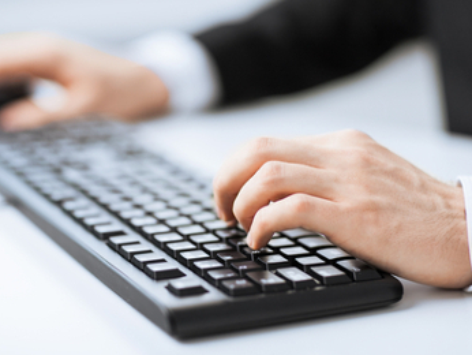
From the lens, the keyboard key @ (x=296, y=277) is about 0.475 m away.
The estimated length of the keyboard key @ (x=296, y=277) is 0.019 m.
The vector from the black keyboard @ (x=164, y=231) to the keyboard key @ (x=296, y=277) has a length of 0.093 m.
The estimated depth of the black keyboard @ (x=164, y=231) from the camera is 0.540 m.
